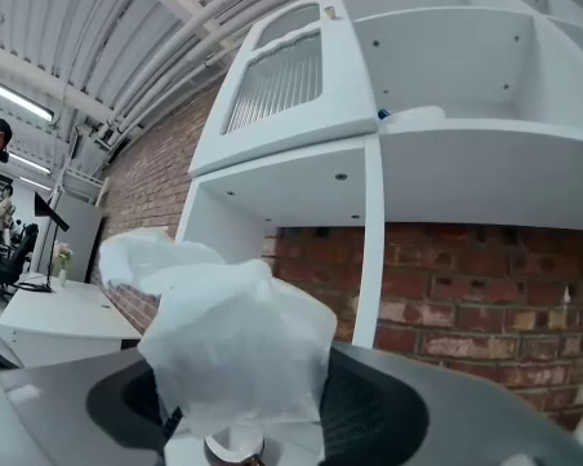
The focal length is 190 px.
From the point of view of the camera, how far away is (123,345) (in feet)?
1.91

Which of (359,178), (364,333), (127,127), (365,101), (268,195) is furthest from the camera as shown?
(127,127)

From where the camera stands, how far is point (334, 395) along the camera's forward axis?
0.08 meters

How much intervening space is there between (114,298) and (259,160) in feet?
4.68

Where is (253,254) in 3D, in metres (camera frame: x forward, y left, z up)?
(0.435, 0.086, -0.050)

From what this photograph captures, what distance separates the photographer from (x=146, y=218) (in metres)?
0.99

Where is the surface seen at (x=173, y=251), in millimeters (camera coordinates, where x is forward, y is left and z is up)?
(87, 60, -9)

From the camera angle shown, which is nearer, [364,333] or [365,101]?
[364,333]

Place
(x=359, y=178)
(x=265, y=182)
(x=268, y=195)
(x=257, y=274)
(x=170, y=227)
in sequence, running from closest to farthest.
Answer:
(x=257, y=274), (x=359, y=178), (x=265, y=182), (x=268, y=195), (x=170, y=227)

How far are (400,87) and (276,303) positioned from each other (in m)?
0.56

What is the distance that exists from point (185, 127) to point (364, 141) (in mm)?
1415

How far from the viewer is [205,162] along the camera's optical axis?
0.28 meters

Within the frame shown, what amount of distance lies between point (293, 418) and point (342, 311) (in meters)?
0.37

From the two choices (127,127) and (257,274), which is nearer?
(257,274)

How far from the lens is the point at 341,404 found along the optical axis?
74 millimetres

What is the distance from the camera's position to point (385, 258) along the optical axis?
0.42 metres

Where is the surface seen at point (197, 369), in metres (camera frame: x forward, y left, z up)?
(0.065, 0.038, -0.058)

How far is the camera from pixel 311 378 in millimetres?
83

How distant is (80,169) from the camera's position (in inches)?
95.52

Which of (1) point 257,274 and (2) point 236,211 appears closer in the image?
(1) point 257,274

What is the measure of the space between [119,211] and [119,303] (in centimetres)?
92.8

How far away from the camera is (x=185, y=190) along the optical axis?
87.2 cm

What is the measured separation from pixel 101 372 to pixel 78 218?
7.587 feet
